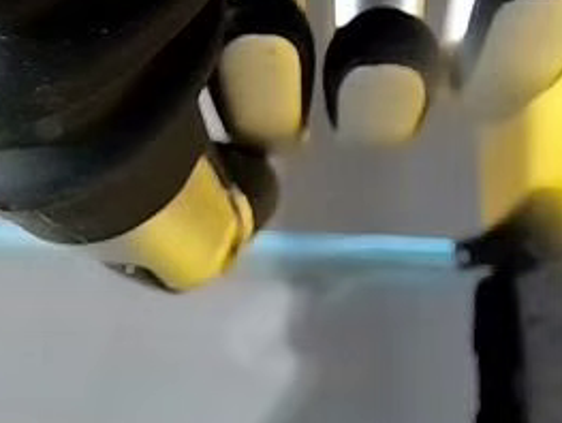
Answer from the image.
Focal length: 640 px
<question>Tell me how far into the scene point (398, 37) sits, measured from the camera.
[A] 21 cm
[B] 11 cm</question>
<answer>[B] 11 cm</answer>
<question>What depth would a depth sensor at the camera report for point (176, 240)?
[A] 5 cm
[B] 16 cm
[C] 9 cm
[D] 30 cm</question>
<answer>[C] 9 cm</answer>
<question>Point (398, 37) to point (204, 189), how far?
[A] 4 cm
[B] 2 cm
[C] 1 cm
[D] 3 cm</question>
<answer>[A] 4 cm</answer>
